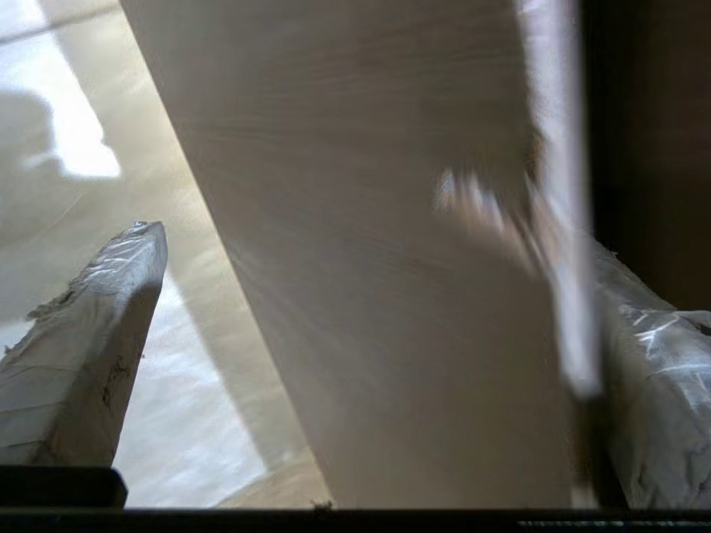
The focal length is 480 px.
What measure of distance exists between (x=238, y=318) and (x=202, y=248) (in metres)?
0.091

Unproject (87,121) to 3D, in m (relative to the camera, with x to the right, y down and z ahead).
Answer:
(-0.241, -0.131, 0.410)

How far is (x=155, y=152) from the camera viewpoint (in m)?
0.442

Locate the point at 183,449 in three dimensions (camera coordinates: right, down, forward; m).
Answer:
(-0.203, 0.216, 0.546)

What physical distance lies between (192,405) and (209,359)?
60 millimetres

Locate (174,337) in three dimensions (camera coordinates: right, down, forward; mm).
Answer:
(-196, 77, 502)

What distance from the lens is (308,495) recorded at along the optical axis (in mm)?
602

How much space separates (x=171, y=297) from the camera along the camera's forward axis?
1.638ft

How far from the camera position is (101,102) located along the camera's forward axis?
1.347 ft

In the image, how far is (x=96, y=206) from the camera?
0.433 m

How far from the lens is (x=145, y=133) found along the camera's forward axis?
1.423ft

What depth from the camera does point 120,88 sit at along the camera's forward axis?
0.414 m

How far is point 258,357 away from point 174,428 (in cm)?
12.6

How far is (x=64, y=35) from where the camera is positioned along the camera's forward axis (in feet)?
1.261

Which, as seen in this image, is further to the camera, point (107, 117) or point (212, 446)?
point (212, 446)

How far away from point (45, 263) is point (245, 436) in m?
0.304

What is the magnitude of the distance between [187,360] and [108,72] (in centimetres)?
30.0

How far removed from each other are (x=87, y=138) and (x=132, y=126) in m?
0.042

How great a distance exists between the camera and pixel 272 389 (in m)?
0.578
